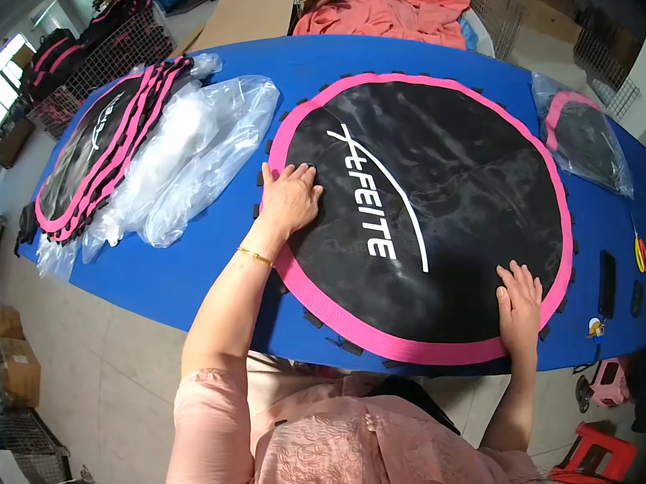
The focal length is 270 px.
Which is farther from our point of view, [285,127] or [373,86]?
[373,86]

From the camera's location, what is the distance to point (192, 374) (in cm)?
26.9

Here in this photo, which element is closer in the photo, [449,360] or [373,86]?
[449,360]

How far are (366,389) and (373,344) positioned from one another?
0.132 m

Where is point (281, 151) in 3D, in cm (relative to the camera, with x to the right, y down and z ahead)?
(-8.8, -19.3, 53.8)

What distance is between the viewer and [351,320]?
0.416 metres

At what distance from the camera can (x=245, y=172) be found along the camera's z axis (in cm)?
55.4

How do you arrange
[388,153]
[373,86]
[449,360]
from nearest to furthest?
[449,360], [388,153], [373,86]

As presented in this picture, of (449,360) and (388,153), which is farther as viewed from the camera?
(388,153)

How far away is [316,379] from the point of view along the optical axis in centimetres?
53.5

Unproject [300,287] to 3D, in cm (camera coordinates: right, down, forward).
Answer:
(-3.7, 7.5, 43.3)

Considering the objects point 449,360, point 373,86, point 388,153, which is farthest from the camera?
point 373,86

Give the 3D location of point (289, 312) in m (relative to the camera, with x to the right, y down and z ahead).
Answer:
(-0.055, 0.117, 0.428)

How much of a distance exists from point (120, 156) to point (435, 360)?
80.8 cm

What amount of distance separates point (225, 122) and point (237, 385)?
539mm

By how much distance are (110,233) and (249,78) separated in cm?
55.2

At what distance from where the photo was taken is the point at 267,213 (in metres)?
0.404

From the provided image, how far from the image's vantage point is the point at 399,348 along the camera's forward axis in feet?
1.281

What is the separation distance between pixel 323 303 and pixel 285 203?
6.79 inches

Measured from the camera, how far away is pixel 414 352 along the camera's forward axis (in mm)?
386

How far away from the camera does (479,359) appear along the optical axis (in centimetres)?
36.4

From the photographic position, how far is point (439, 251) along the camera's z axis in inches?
17.07

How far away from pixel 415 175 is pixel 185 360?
1.672ft
